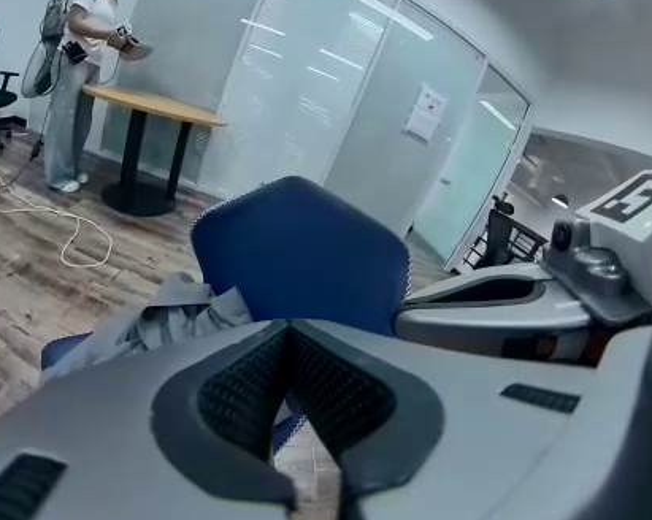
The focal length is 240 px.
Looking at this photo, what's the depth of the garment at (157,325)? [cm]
Estimated at 39.1 centimetres.
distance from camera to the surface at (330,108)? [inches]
Approximately 69.6 inches.
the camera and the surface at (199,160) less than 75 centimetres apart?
nope
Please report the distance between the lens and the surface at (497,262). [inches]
Its depth is about 83.0 inches.
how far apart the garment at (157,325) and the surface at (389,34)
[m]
That's roughly 2.465 metres.
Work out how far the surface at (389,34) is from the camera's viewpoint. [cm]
It's about 148.0 centimetres away.
